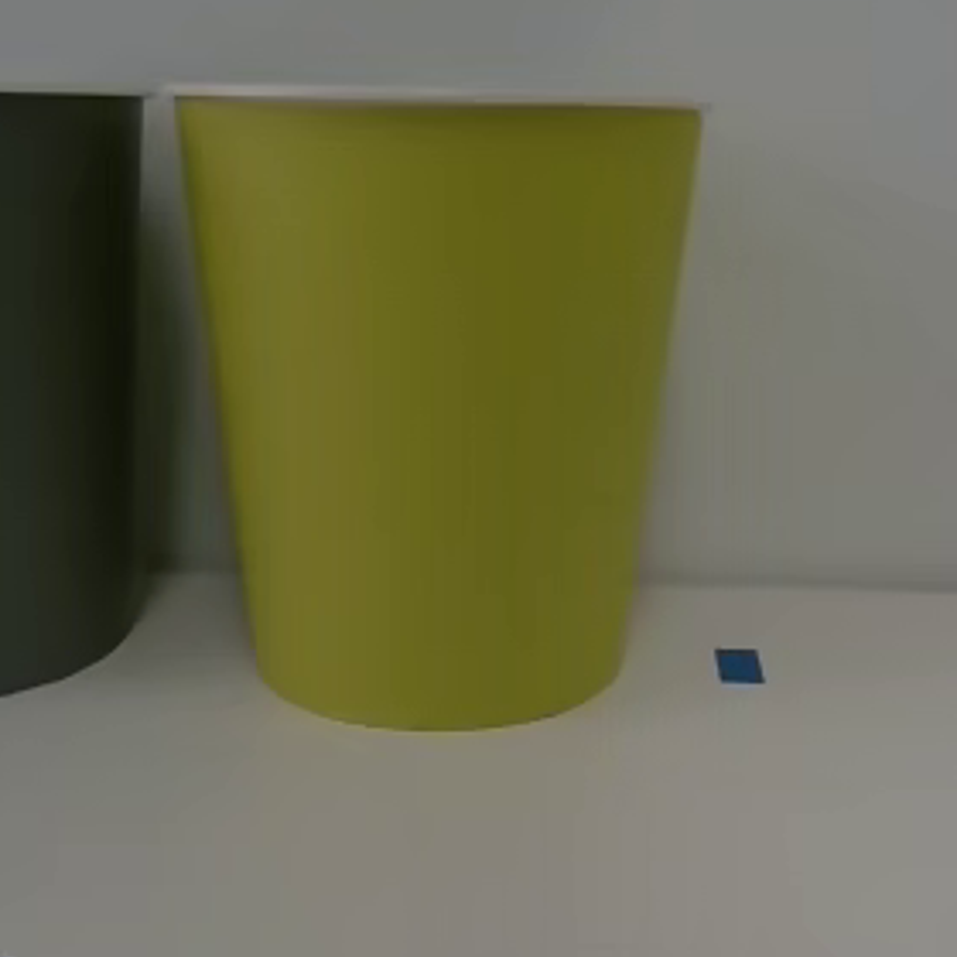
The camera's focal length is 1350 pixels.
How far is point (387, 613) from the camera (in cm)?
49.4
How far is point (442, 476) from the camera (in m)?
0.470
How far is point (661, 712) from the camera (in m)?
0.538
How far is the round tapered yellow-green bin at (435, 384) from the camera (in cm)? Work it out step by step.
Physical size ≈ 22.6 cm
Edges: (420, 727), (439, 98)
Size in pixels = √((439 - 420)² + (727 - 98)²) = 629 px
Distance = focal length × physical size / size in pixels = 1350 × 22.6 / 629 = 48.5 cm
